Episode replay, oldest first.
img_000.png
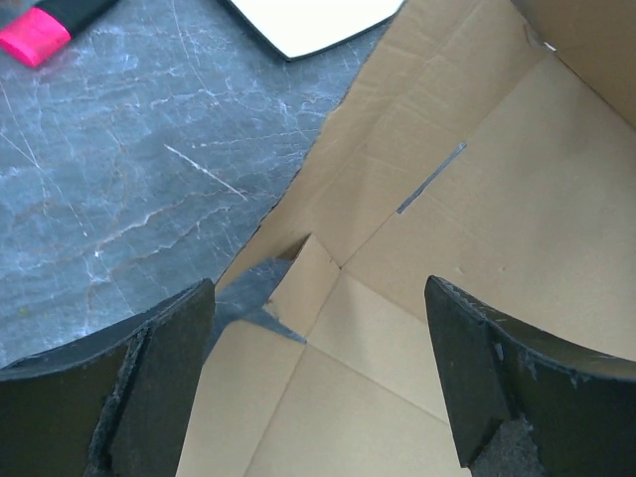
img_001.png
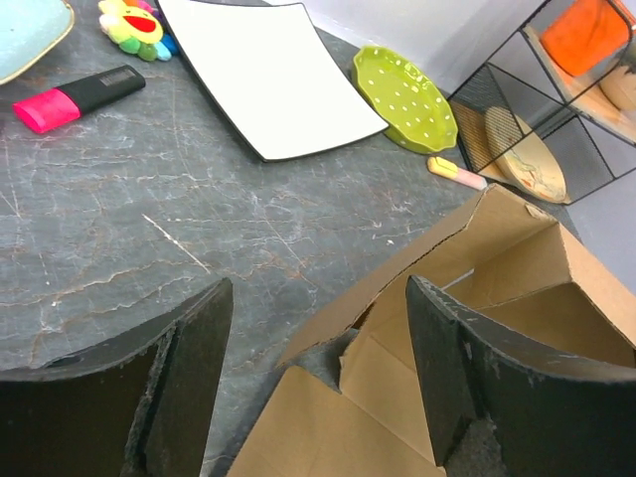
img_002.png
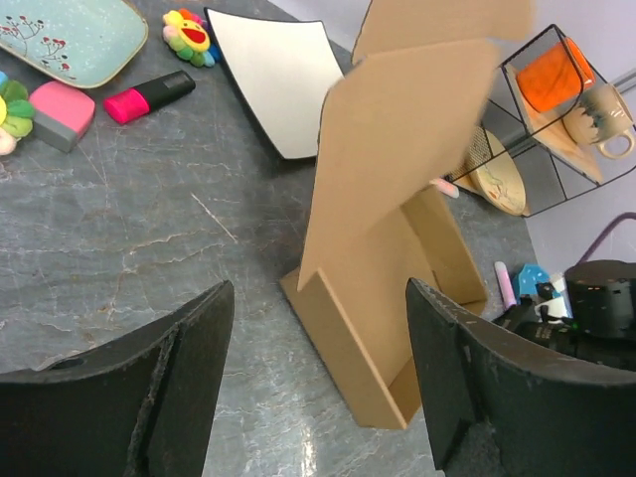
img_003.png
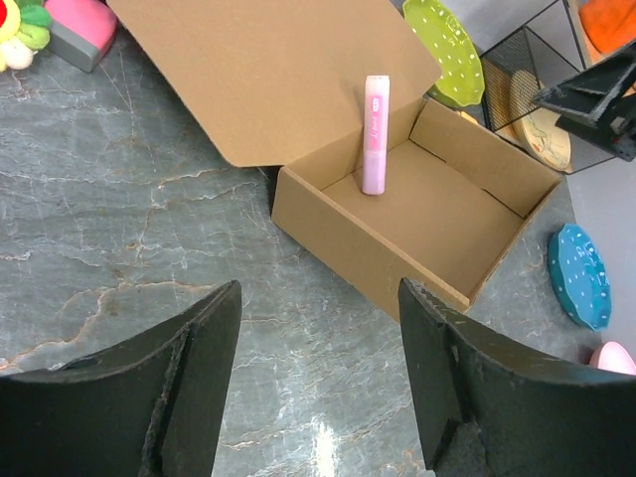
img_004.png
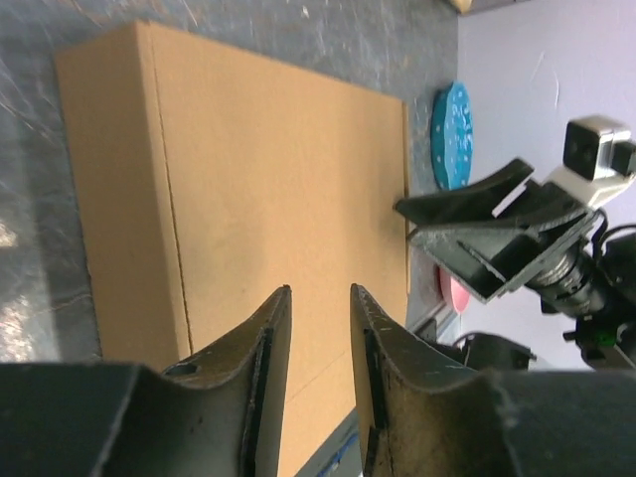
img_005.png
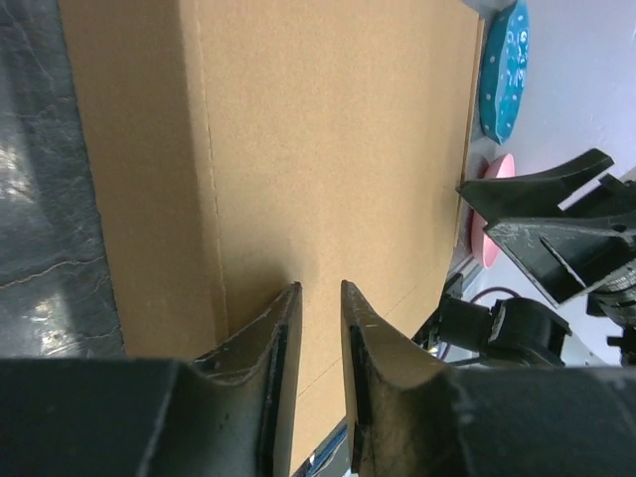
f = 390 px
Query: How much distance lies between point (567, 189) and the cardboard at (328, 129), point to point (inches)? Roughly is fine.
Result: About 10 inches
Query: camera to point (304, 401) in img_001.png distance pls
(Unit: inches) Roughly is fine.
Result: About 11 inches
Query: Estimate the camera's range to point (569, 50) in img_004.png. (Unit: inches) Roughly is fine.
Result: About 26 inches
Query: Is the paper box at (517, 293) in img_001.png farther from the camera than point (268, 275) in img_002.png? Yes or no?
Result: No
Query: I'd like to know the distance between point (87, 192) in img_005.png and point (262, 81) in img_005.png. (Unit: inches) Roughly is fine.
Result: About 3 inches
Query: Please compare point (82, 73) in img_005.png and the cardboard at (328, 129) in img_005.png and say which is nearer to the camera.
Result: Point (82, 73) in img_005.png
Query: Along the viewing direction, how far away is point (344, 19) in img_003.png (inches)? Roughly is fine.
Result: About 17 inches
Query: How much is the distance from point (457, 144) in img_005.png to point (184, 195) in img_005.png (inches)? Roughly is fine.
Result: About 10 inches
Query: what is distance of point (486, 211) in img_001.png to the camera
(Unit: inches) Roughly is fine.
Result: About 9 inches
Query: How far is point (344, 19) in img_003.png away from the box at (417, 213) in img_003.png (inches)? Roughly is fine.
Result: About 9 inches
